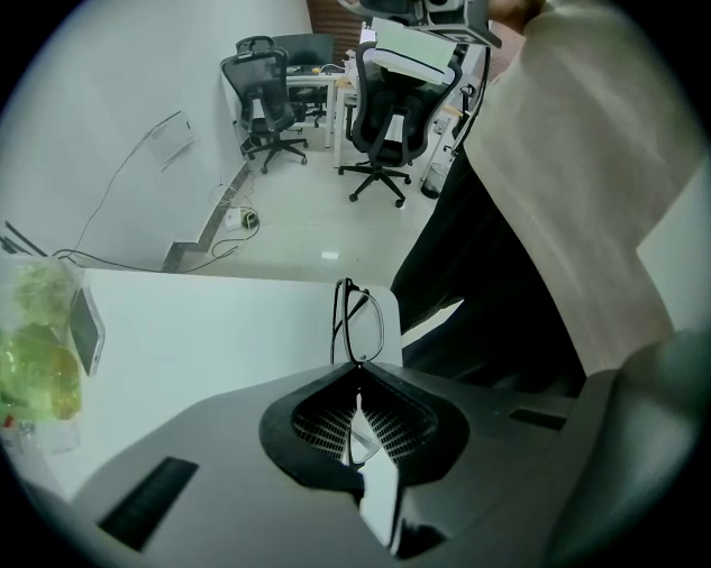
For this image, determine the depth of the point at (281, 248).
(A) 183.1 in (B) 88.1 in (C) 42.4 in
C
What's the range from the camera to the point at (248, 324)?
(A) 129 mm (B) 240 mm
A
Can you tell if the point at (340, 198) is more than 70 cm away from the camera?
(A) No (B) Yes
B
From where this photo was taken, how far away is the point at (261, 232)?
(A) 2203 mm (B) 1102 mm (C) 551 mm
B
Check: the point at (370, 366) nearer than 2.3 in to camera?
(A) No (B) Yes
A
